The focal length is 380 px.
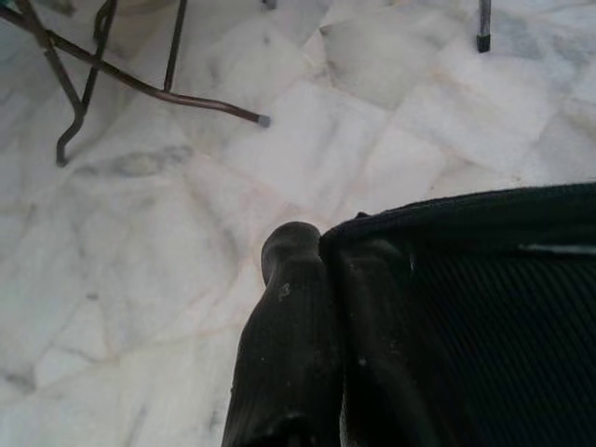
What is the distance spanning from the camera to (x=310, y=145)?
0.846m

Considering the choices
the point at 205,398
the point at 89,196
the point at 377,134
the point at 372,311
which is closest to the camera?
the point at 372,311

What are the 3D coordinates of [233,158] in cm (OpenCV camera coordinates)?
(-15.7, -14.7, 88.8)

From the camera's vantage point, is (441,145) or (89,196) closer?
(441,145)

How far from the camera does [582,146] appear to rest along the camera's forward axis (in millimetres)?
693

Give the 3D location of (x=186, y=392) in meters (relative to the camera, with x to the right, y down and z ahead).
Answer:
(-0.221, 0.331, 0.736)

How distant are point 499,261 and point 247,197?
0.768 metres

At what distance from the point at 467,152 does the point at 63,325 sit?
0.953m

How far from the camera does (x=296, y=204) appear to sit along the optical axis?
80.5 centimetres

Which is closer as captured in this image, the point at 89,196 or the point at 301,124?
the point at 301,124

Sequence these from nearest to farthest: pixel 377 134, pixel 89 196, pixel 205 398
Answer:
pixel 205 398 < pixel 377 134 < pixel 89 196

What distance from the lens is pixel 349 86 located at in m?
0.873

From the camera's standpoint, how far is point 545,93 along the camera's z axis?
0.752m

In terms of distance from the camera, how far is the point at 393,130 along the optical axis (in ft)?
2.643

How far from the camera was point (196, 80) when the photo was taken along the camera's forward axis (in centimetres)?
101.3

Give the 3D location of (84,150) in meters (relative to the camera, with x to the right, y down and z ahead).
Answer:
(-0.597, -0.198, 1.046)

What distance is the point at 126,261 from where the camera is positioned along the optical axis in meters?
0.873

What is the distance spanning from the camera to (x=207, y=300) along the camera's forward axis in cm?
78.5

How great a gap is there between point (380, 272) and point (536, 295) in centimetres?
4.8

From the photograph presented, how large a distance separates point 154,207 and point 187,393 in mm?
423

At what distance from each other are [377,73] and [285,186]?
13.25 inches

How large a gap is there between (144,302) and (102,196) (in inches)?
12.54

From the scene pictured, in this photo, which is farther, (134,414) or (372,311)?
(134,414)
